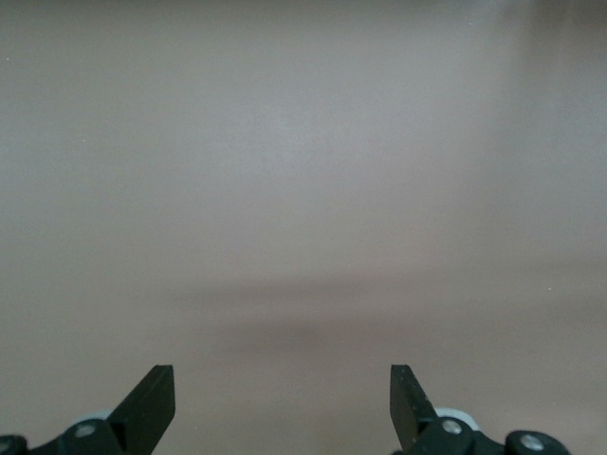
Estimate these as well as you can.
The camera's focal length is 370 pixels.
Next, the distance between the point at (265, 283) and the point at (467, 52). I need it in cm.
49.3 centimetres

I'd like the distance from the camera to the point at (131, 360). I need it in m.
0.622 metres

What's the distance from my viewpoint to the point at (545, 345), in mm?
644 millimetres

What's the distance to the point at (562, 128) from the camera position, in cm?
60.2 centimetres

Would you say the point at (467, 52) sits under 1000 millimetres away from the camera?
yes

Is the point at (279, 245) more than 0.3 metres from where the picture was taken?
yes

